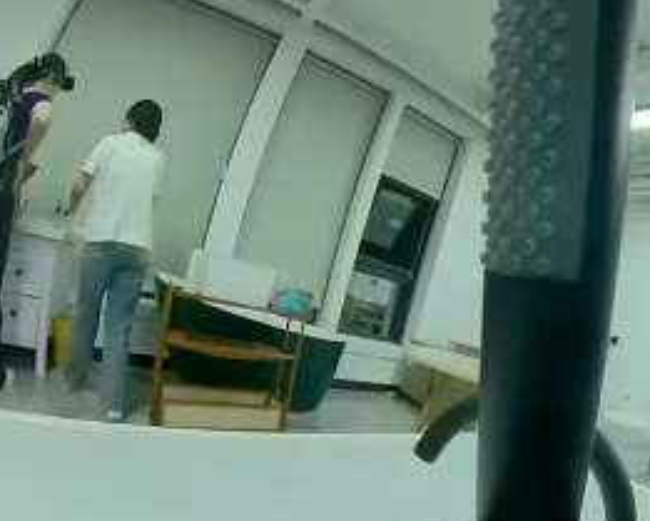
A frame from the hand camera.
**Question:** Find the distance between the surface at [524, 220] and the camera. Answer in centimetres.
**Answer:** 7cm

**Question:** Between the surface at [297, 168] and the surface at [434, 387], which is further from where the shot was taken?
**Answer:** The surface at [297, 168]

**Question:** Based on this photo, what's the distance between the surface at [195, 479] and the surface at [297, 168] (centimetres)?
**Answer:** 259cm

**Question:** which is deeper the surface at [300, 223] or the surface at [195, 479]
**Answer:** The surface at [300, 223]

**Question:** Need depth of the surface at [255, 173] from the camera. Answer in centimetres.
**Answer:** 281cm

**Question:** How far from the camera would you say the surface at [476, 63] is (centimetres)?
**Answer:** 271cm

